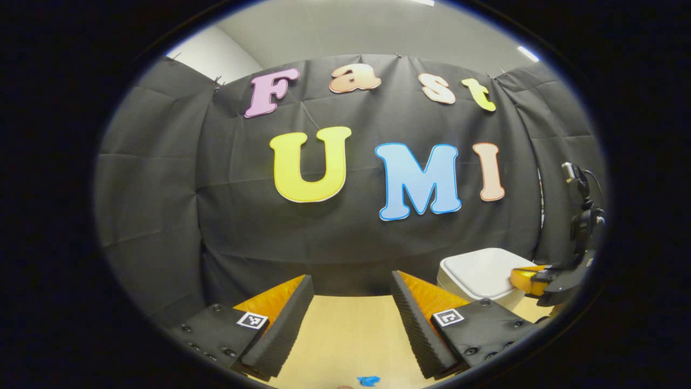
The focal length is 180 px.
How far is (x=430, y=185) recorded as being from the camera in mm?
641

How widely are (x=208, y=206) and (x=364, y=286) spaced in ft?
2.945

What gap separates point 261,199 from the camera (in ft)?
2.210

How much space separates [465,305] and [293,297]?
11.9cm

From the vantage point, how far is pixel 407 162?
25.32 inches

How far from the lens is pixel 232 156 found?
67.9 centimetres

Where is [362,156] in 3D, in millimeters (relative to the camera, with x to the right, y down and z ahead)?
(59, -182, 654)

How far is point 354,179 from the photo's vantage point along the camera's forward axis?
0.656m

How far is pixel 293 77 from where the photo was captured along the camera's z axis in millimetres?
662

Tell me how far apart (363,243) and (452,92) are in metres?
0.964

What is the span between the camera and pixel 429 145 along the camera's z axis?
0.640 meters

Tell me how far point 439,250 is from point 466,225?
7.14 inches

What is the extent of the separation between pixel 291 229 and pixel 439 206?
2.030 ft

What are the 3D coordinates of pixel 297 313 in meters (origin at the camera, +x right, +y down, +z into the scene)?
(-0.037, 0.096, 0.096)

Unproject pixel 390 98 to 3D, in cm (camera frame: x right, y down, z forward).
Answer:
(19.2, -50.8, 64.2)

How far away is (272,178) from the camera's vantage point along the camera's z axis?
26.35 inches

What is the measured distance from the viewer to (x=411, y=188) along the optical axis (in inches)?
25.42

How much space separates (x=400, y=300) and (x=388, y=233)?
561 mm
